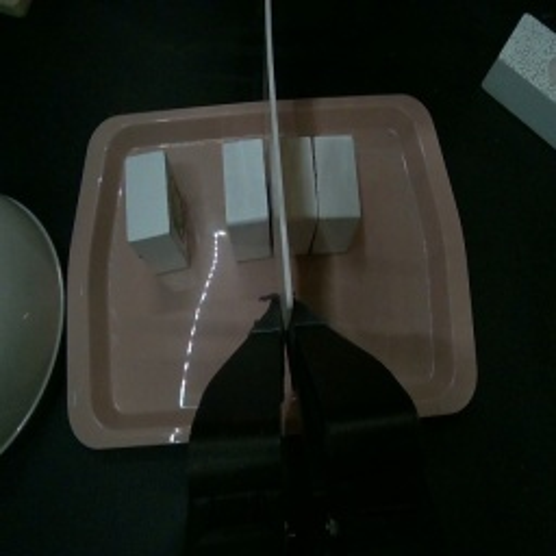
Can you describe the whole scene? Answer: A dimly lit pink tray sits on a dark surface with a row of pale rectangular blocks on it. A black gripper reaches in from the bottom, holding a thin, light-coloured item seen edge-on. Part of a round, pale dish shows at the left, and another block with a speckled face lies at the upper right.
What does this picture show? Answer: A black gripper holds a thin, pale object over a pink tray with several light-coloured blocks on it.
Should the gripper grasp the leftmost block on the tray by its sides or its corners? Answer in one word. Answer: Sides
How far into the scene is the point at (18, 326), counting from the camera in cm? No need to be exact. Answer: 18 centimetres
